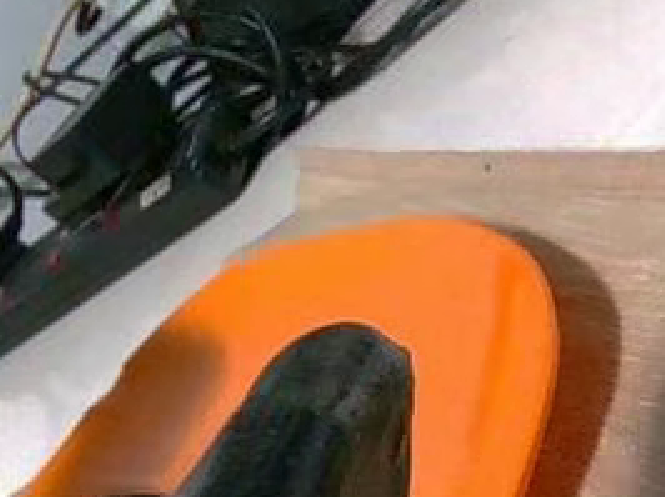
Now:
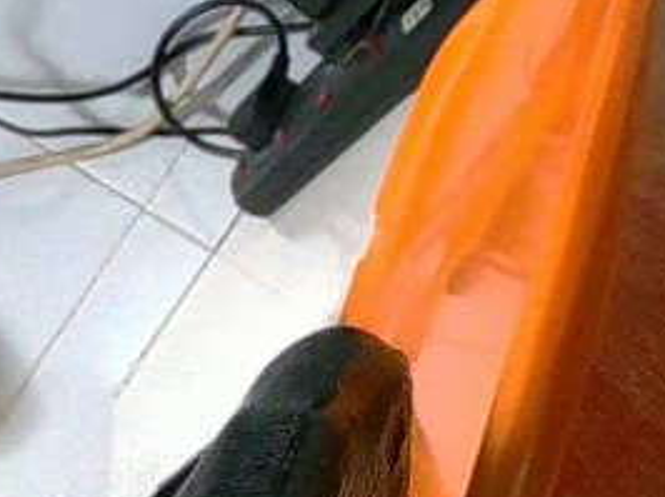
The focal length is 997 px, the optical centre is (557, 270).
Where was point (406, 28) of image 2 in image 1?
[143, 205]
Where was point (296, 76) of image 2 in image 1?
[28, 238]
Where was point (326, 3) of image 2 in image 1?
[67, 174]
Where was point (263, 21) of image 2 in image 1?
[0, 183]
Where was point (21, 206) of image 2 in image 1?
out of view
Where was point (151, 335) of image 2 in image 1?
out of view
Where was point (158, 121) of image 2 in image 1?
out of view
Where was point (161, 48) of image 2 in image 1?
out of view
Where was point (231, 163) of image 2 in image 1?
out of view
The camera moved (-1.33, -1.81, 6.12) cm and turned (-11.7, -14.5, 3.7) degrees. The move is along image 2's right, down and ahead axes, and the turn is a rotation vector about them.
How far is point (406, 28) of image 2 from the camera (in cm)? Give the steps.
Match in image 1: (143, 205)
Lens distortion: small
Corrected for the turn = (143, 205) rotated by (11.7, 14.5, -3.7) degrees = (399, 24)
Parallax in x = 399 - 406 = -7 px, too small to triangulate
Depth by eye ≈ 46.9 cm
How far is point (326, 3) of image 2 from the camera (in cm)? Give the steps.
Match in image 1: (67, 174)
Lens distortion: small
Corrected for the turn = (67, 174) rotated by (11.7, 14.5, -3.7) degrees = (329, 1)
Parallax in x = 329 - 326 = 3 px, too small to triangulate
Depth by eye ≈ 45.5 cm
